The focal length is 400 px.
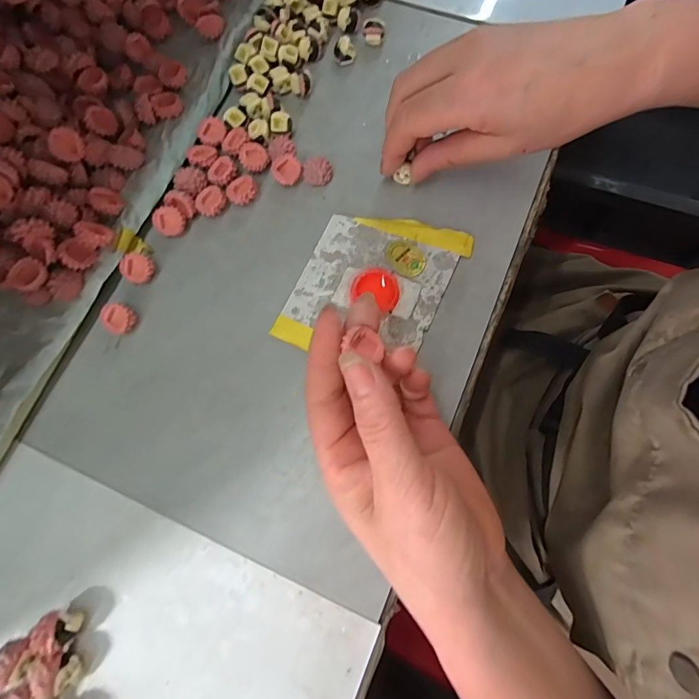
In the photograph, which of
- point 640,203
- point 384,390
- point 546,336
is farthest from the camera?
point 640,203

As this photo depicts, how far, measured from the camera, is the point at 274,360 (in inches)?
10.08

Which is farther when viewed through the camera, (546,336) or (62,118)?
(546,336)

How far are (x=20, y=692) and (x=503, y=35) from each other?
16.21 inches

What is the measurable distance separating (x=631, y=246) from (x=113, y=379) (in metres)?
0.64

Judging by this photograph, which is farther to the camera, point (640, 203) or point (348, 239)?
point (640, 203)

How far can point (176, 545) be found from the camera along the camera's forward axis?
24.2cm

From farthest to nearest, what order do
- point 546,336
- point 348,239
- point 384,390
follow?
point 546,336 > point 348,239 > point 384,390

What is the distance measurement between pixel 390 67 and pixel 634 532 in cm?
33.7

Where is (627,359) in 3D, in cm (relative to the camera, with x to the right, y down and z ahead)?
(18.2, 0.6, 25.5)

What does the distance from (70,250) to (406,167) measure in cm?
21.6

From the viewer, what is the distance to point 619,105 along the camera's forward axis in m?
0.19

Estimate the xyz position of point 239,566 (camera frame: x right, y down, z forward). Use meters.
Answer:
(-0.061, 0.122, 0.237)

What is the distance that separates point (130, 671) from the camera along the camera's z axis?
23.2 cm

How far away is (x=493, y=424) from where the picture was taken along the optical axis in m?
0.37

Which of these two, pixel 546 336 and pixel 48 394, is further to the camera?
pixel 546 336

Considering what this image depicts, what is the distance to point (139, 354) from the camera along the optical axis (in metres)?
0.27

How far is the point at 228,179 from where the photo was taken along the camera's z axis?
0.913ft

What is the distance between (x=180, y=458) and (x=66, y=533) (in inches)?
2.99

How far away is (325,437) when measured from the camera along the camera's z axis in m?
0.19

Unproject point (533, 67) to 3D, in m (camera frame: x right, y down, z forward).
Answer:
(0.090, -0.137, 0.186)

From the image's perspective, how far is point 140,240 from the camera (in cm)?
28.0

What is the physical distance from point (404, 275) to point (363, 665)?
219 mm
